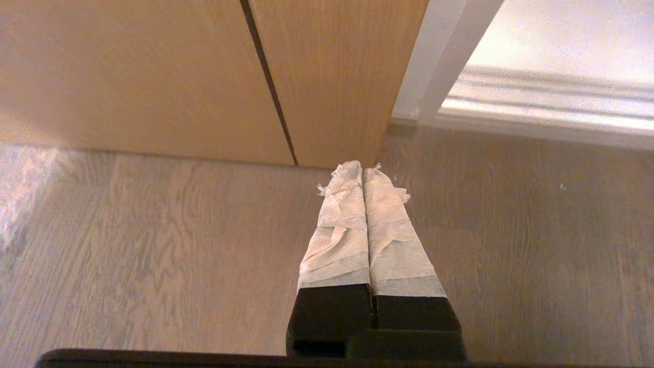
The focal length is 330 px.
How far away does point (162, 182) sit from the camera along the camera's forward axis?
28.55 inches

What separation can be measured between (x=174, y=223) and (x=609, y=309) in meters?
0.896

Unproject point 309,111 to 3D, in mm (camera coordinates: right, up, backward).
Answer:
(-27, 108, -473)

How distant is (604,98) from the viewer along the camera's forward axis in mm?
687

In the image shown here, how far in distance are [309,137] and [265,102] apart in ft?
0.401

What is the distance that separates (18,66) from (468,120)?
0.763m

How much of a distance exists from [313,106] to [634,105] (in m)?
0.696

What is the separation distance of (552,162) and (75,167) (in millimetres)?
1066

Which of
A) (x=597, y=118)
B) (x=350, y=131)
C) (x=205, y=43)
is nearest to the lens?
(x=205, y=43)

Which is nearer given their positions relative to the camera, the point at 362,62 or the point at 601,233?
the point at 362,62

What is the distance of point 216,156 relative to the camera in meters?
0.700

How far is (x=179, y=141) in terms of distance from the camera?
0.639m

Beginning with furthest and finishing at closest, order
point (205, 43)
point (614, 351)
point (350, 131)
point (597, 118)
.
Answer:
point (597, 118)
point (614, 351)
point (350, 131)
point (205, 43)

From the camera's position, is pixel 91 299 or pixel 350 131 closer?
pixel 350 131

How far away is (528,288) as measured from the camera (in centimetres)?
65.7

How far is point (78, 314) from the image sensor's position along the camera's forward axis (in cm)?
65.7

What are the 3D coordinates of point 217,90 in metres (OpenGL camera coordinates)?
(-0.147, 0.128, -0.439)

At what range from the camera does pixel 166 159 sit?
73.8 cm

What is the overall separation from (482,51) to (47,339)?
1.069m

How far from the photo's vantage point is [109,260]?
68.4 centimetres

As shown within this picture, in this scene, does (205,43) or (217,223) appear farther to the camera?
(217,223)

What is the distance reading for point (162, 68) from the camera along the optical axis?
15.75 inches

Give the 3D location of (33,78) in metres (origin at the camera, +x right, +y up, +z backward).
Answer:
(-0.405, 0.149, -0.450)
